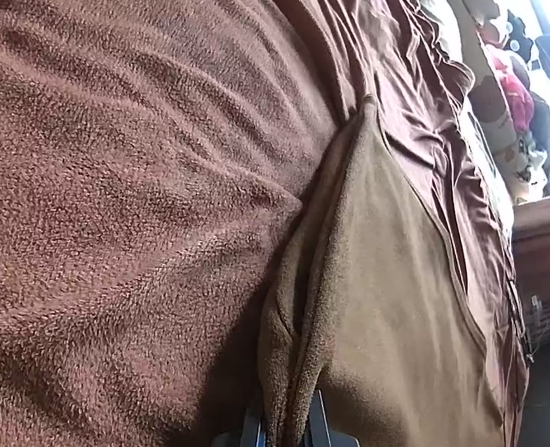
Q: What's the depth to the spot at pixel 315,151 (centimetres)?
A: 24 cm
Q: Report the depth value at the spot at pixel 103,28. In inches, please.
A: 5 in
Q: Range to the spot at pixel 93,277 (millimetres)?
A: 103 mm
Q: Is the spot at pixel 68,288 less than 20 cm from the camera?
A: yep
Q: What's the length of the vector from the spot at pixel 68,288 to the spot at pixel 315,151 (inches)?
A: 7 in
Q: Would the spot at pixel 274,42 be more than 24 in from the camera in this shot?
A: nope
